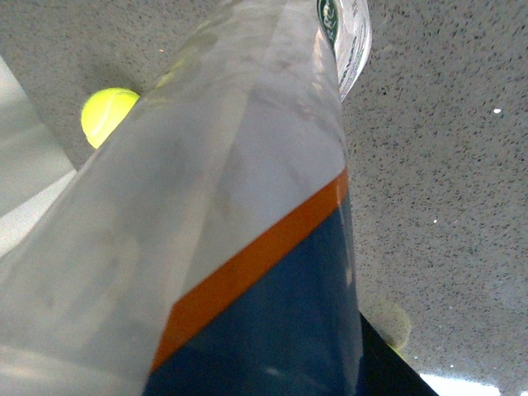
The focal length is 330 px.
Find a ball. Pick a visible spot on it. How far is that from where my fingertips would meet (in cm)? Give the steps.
Where the fingertips would meet: pixel (292, 272), depth ≈ 10.2 cm
Ball: pixel (107, 106), depth ≈ 30.8 cm
Forward = object depth - fingertip depth = 30.8 - 10.2 = 20.6 cm
Right of the fingertips ≈ -15.6 cm
Down from the fingertips ≈ -11.2 cm
Total distance = √(forward² + right² + down²) = √(20.6² + (-15.6)² + (-11.2)²) = 28.2 cm
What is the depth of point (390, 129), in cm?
26.0
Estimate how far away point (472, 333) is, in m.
0.34
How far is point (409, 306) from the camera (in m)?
0.36
